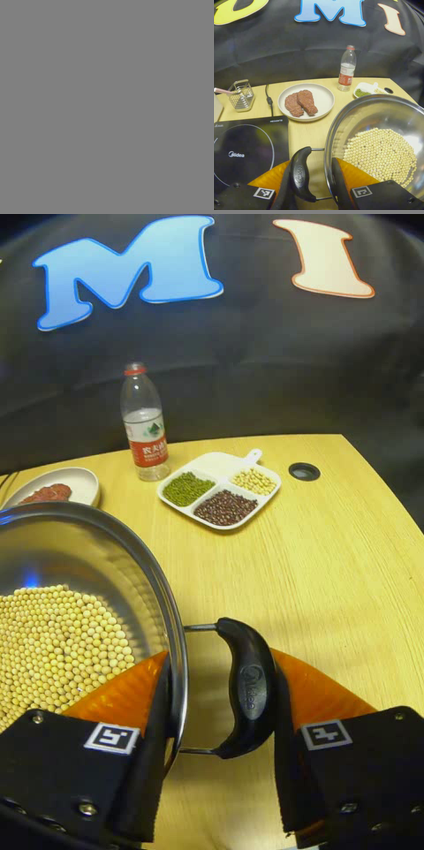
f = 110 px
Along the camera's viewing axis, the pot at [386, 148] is 19.3 centimeters out.
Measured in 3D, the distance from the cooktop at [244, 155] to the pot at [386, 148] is 32.9 centimeters.
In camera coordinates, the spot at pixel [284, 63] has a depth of 51.1 centimeters.
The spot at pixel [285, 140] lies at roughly 25.7 centimeters from the camera.
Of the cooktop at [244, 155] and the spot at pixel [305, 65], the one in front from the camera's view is the cooktop at [244, 155].
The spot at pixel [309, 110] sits 38.1 centimeters from the camera.
